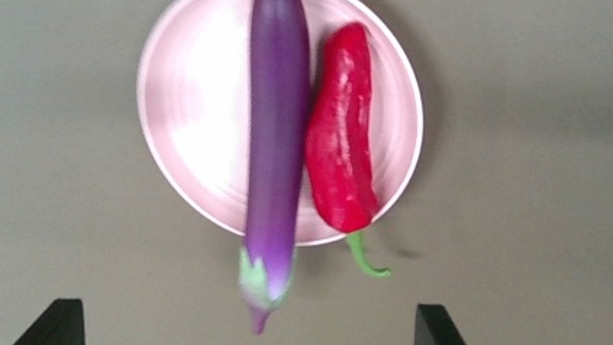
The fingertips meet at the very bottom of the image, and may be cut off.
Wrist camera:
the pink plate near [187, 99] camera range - 409 mm
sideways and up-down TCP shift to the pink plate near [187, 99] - 61 mm left, then 59 mm up
